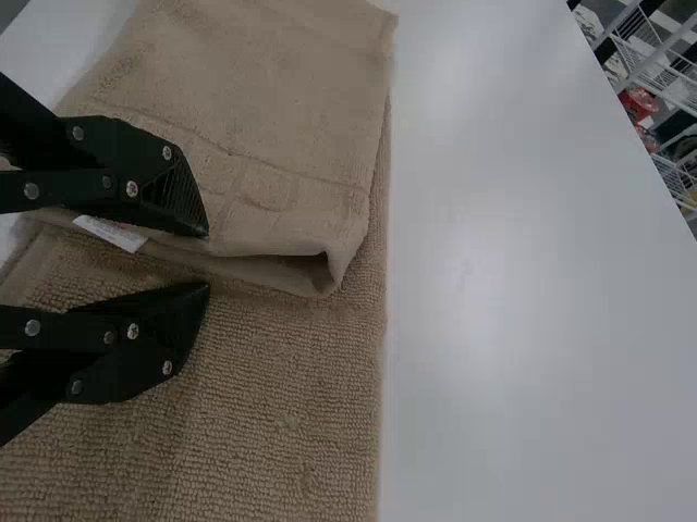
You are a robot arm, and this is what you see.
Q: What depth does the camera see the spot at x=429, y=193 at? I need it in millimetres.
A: 315 millimetres
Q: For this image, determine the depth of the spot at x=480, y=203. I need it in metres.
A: 0.333 metres
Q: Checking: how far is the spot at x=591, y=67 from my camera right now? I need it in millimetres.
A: 589 millimetres
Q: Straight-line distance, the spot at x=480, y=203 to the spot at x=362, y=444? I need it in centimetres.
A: 20.9 centimetres
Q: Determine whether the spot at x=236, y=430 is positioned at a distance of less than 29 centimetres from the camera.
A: yes
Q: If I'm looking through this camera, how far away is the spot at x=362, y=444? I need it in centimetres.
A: 19.8 centimetres
